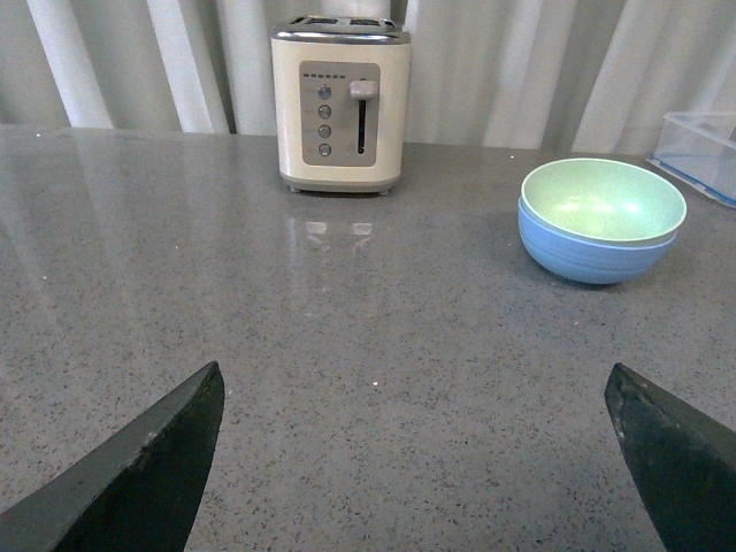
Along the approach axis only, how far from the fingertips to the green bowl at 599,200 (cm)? around 36.2 cm
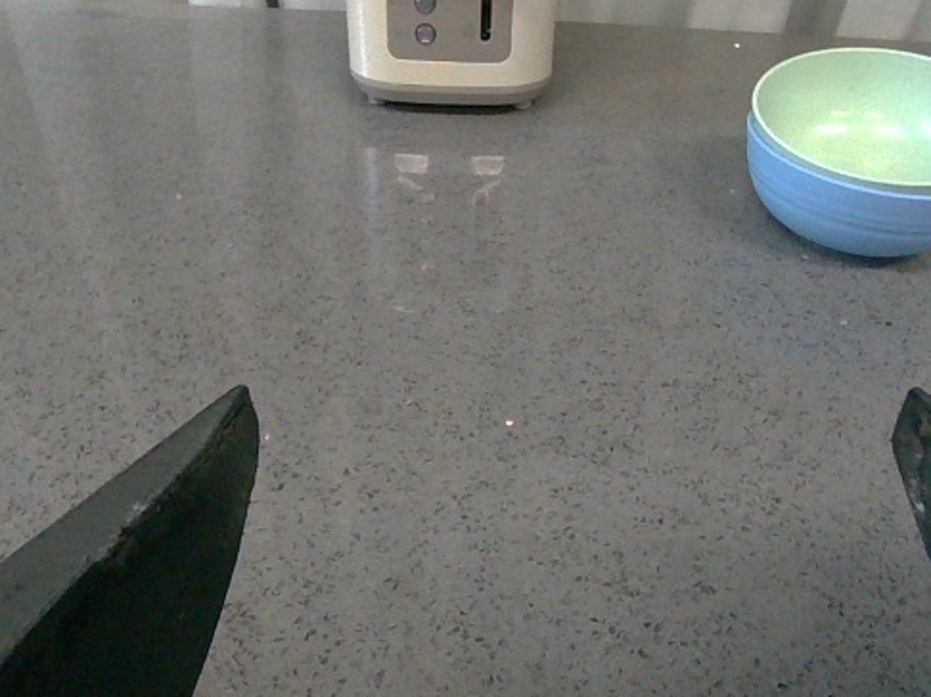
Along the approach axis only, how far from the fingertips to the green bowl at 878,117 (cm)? around 36.3 cm
